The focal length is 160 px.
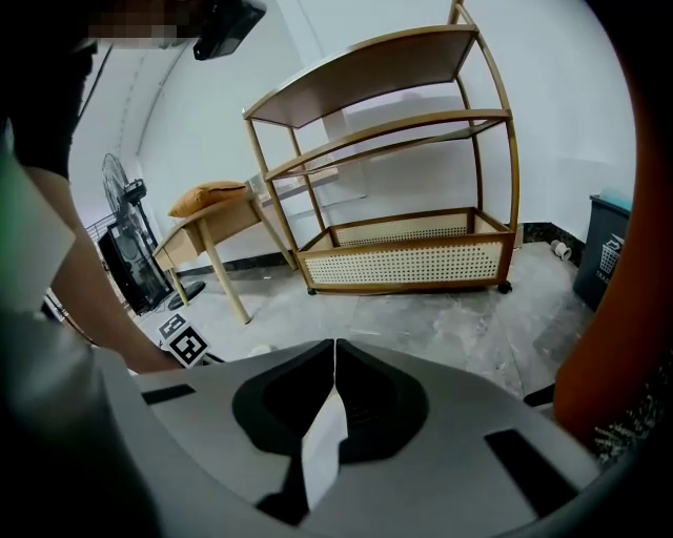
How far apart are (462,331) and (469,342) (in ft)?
0.111

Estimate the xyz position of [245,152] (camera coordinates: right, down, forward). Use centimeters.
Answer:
(-62.0, -75.2, 85.2)

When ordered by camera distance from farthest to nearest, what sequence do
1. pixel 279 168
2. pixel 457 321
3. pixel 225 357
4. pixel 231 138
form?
pixel 231 138
pixel 225 357
pixel 279 168
pixel 457 321

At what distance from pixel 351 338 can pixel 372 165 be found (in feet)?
2.101

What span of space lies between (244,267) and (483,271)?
146.9 centimetres

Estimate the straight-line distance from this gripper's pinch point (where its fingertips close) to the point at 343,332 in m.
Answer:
0.358

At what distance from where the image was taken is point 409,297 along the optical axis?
1.554 feet

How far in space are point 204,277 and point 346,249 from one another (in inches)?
72.21

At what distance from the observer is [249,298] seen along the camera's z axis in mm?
764

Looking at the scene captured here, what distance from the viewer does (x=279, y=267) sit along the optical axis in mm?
1032

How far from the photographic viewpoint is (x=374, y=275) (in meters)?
0.471

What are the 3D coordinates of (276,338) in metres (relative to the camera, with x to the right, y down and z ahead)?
(-0.203, 0.247, 0.477)

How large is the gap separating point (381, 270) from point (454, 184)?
47.6cm

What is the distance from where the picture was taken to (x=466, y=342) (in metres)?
0.288

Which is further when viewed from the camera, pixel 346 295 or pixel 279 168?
pixel 346 295

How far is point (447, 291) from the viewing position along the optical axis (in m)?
0.439

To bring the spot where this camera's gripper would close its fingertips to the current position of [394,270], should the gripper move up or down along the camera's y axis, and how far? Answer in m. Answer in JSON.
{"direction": "up", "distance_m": 0.035}

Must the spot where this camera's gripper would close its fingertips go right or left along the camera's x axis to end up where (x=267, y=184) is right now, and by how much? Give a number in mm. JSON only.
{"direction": "left", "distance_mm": 219}

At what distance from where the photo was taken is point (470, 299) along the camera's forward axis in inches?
14.93

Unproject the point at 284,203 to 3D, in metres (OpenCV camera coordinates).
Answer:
(-0.282, -0.324, 0.791)

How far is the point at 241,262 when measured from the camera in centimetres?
120.4

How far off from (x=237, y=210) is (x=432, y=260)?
784 millimetres

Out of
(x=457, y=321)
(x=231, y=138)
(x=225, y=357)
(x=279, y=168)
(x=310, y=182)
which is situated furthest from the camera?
(x=231, y=138)

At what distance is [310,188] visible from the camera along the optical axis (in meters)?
0.665

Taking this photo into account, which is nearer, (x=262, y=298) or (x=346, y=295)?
(x=346, y=295)

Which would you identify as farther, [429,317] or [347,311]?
[347,311]

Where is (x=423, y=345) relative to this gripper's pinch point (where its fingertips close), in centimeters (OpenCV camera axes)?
(21.1, 14.0, 22.0)
